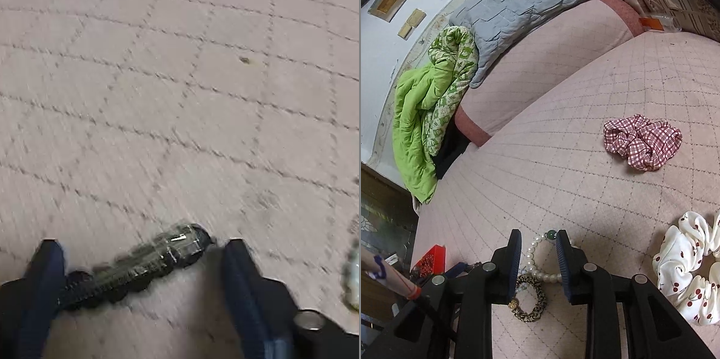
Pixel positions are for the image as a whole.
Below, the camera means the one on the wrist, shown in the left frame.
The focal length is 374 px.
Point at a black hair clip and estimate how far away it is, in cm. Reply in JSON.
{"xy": [139, 273], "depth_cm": 11.9}
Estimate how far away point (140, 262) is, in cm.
12.2
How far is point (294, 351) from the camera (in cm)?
6.9
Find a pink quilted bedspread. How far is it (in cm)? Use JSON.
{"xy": [148, 63], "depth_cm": 18.1}
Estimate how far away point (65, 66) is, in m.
0.186
